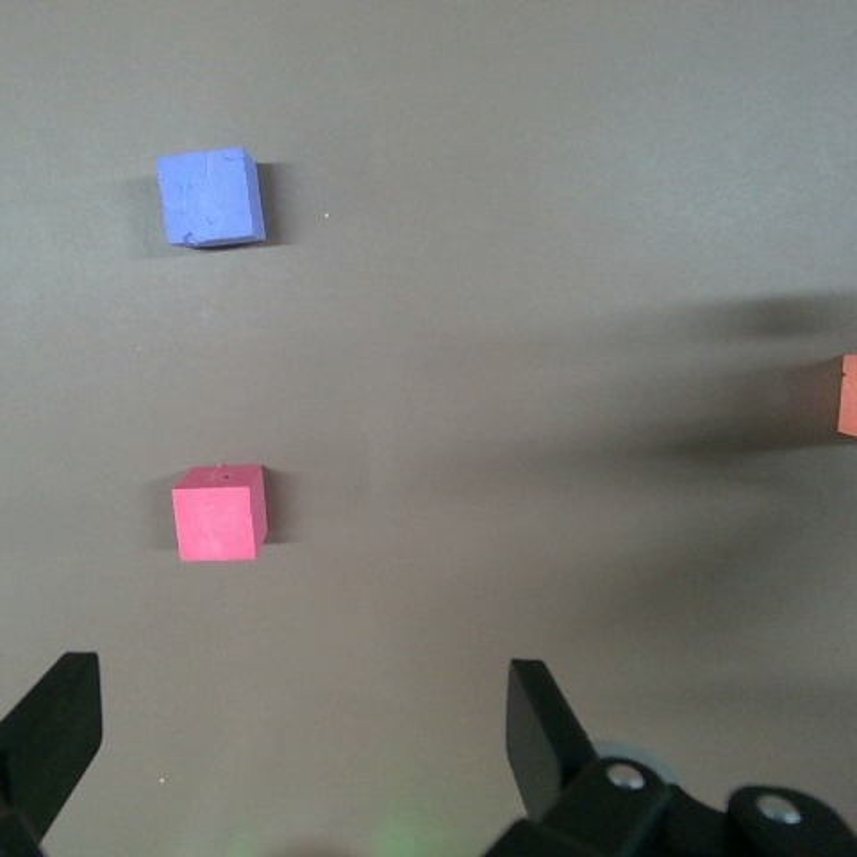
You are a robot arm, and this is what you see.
Is the pinkish-red cube near (218, 500) beyond where the jaws end up after a 200 millimeters advance along their pointing direction? True or false?
=> True.
Up-down offset from the TCP line to the purple-blue cube near (209, 188), per the wrist camera?
=> 205 millimeters up.
Relative to the gripper, is the pinkish-red cube near (218, 500) on the left? True or false?
=> True.
Could you work out how far sideways the hand has to go to line up with the purple-blue cube near (209, 188)?
=> 86 millimeters to the left.
How far ahead of your fingertips is the purple-blue cube near (209, 188), counting only the way the gripper faces?
=> 329 millimeters.
